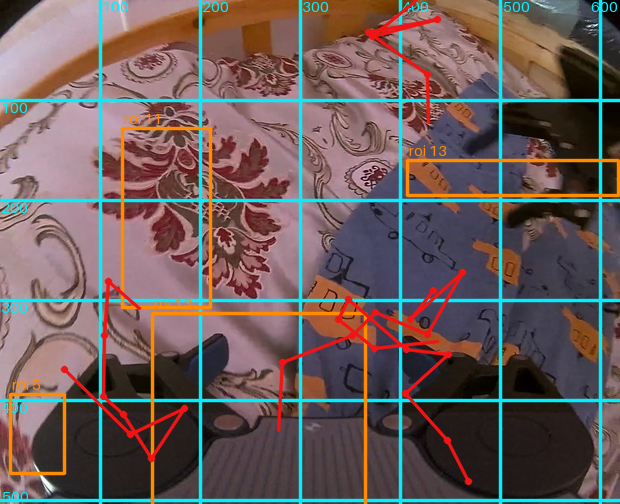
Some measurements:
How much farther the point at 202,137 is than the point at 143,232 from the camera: 6 cm.
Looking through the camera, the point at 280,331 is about 19 cm away.
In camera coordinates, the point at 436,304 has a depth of 22 cm.
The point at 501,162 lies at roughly 33 cm from the camera.
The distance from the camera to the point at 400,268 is 24 cm.
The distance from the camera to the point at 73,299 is 11 cm.
